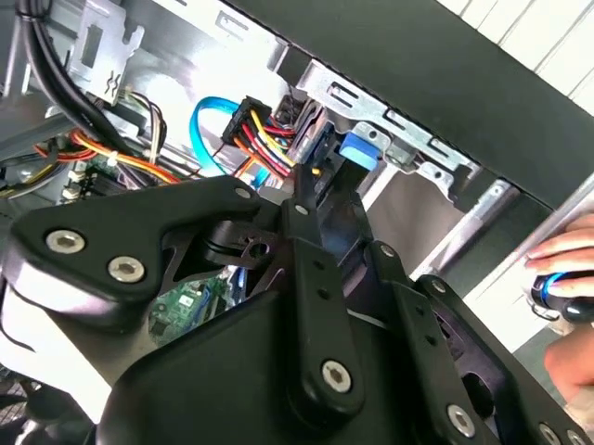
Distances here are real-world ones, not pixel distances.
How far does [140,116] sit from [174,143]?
34mm

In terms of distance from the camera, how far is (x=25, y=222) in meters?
0.067

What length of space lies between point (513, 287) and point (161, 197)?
16.04 inches

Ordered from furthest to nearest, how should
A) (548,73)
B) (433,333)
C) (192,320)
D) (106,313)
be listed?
(192,320), (548,73), (433,333), (106,313)

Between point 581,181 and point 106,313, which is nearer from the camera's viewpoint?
point 106,313

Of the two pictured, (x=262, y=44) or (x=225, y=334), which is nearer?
(x=225, y=334)

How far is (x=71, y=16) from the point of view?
0.885 ft

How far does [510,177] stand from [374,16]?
0.083 m

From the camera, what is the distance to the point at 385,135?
0.512 ft

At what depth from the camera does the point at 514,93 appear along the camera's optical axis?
5.23 inches

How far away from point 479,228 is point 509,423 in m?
0.098

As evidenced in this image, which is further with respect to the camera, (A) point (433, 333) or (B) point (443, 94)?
(B) point (443, 94)

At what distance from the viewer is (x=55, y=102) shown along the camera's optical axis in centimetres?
19.2

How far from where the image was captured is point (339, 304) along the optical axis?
0.269 feet

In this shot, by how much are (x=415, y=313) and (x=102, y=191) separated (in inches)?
12.30

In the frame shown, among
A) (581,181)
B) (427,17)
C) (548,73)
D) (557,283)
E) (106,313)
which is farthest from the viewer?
(557,283)

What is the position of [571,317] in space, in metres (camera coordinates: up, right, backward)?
(-0.093, 0.262, -0.346)

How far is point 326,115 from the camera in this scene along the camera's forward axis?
17.3 cm

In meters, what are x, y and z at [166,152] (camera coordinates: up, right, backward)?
(0.060, -0.115, -0.325)

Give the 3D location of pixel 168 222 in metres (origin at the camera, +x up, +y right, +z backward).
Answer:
(0.000, -0.029, -0.085)

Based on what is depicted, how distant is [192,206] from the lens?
0.308 feet

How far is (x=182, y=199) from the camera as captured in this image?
9.4 cm

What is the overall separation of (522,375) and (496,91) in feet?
0.319
